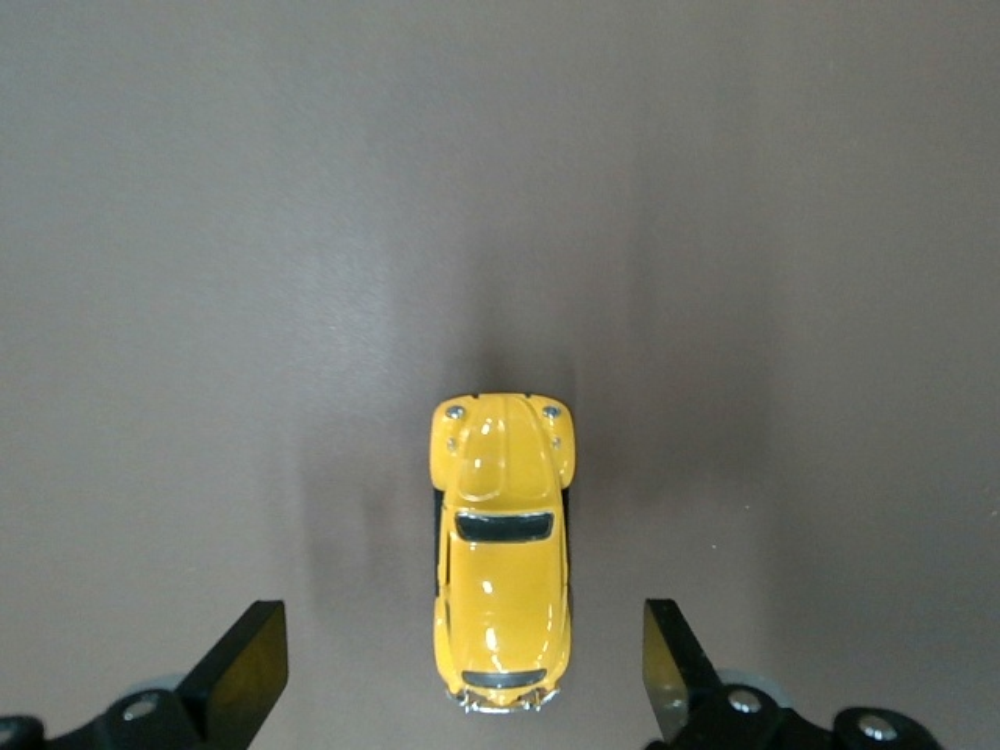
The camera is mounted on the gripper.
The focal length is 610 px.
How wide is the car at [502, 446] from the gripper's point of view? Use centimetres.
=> My estimate is 4.2 cm.
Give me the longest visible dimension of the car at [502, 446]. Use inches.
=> That's around 4.0 in.
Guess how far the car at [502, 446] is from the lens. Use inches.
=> It's 7.4 in away.
